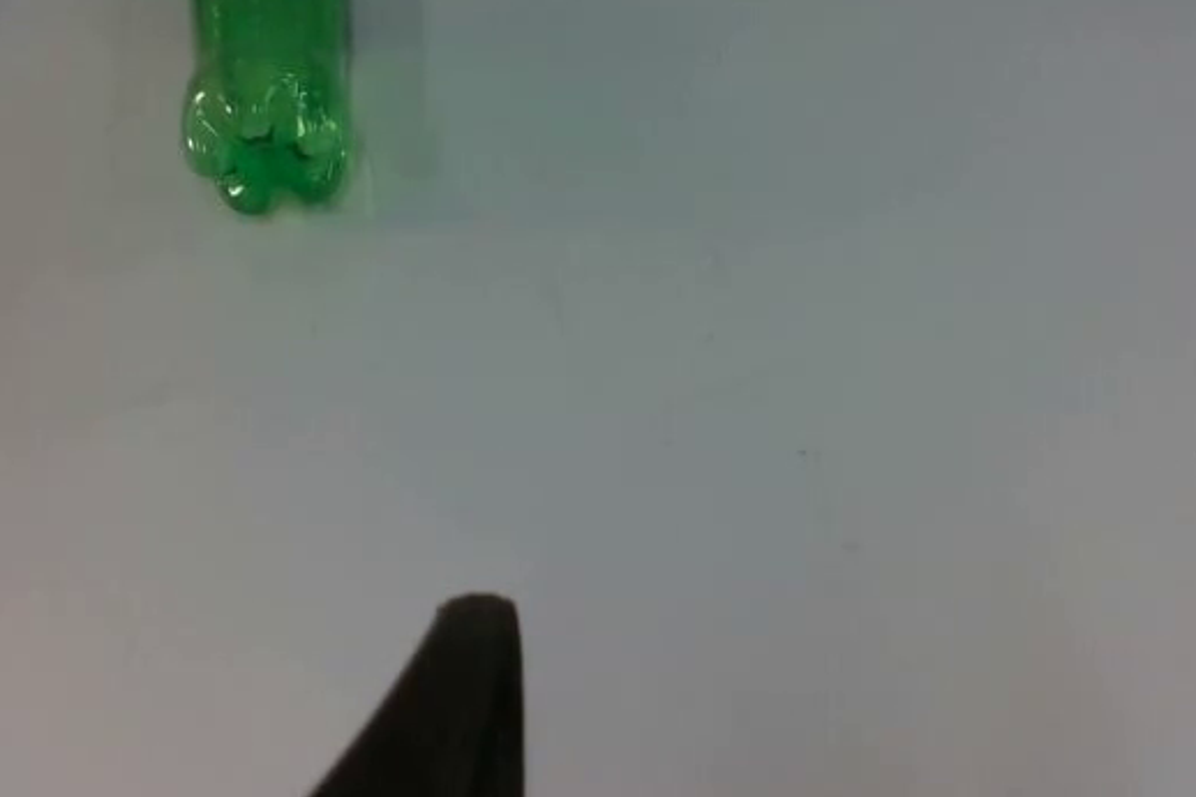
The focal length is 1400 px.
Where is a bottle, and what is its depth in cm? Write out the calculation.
Location: (268, 128)
Edges: (192, 1), (345, 1)
Size in pixels = 345 − 192 = 153 px
True size ≈ 6.0 cm
Depth = focal length × true size ÷ size in pixels = 1400 × 6.0 ÷ 153 = 54.9 cm
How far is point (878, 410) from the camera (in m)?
0.48
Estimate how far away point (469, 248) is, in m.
0.53
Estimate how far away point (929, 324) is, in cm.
50.1
